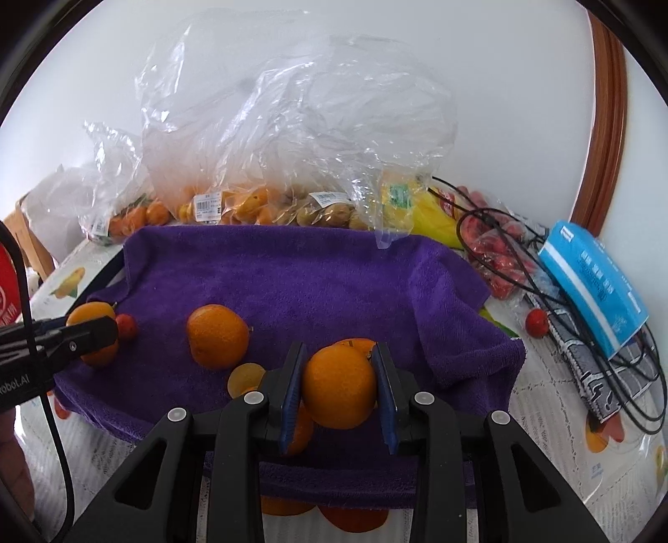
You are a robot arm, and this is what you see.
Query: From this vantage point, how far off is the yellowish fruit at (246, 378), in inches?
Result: 5.2 in
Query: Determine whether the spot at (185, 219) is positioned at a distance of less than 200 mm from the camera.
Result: no
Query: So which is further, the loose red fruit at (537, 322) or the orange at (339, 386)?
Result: the loose red fruit
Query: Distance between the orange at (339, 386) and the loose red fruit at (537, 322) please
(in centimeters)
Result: 20.5 cm
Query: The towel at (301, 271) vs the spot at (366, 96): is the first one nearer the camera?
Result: no
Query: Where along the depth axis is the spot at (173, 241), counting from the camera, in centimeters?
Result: 24.2 cm
